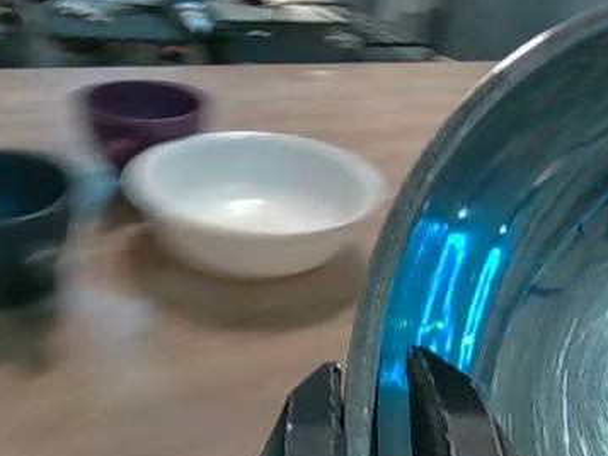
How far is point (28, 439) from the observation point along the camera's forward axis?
0.29 m

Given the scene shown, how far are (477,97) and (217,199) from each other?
38.4 centimetres

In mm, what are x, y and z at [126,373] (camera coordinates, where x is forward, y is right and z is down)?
(339, -87, 72)

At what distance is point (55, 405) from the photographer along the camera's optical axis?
1.031ft

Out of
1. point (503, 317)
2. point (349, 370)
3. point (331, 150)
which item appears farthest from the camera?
point (331, 150)

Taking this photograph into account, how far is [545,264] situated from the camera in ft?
0.43

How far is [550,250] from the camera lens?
0.13 meters

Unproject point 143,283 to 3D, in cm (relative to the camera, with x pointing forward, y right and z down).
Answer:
(40.7, -9.3, 3.3)

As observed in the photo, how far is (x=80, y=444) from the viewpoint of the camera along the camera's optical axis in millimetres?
296

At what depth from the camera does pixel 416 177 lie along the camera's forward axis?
4.02 inches

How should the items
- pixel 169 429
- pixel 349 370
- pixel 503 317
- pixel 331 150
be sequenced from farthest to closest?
1. pixel 331 150
2. pixel 169 429
3. pixel 503 317
4. pixel 349 370

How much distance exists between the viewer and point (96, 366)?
34.1 centimetres

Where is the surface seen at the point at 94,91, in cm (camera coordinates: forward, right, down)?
(51.1, -14.9, -9.7)

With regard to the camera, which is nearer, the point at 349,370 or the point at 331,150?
the point at 349,370

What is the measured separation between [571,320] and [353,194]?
0.34 metres

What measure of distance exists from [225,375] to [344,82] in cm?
58.4

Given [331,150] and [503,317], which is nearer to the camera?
[503,317]

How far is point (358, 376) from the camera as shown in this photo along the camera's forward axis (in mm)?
87

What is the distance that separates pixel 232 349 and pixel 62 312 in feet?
0.31

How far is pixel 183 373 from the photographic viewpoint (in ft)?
1.13

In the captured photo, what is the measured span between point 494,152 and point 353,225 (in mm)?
298

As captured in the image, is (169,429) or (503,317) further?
(169,429)
